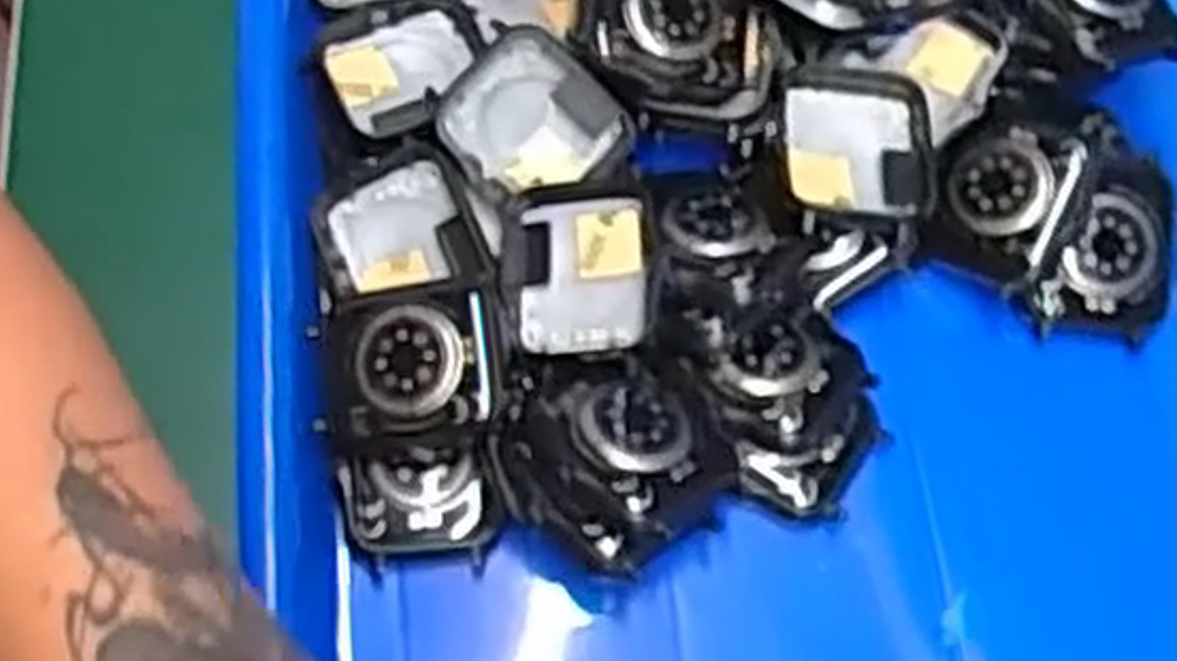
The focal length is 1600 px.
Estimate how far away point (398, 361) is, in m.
0.35
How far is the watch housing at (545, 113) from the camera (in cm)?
38.7
